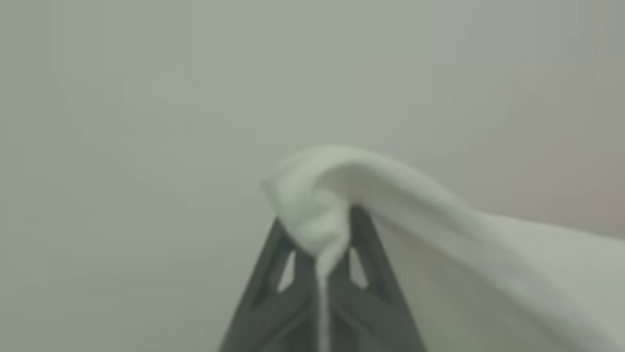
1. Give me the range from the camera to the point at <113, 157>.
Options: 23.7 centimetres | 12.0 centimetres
23.7 centimetres
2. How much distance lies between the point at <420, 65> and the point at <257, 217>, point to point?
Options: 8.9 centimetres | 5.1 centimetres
8.9 centimetres
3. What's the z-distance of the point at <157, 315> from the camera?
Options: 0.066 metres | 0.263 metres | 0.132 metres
0.263 metres
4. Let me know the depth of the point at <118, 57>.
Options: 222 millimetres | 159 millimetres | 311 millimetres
222 millimetres
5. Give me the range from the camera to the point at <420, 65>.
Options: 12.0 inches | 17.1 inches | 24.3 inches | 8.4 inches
8.4 inches
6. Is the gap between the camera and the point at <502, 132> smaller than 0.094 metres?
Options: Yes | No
No
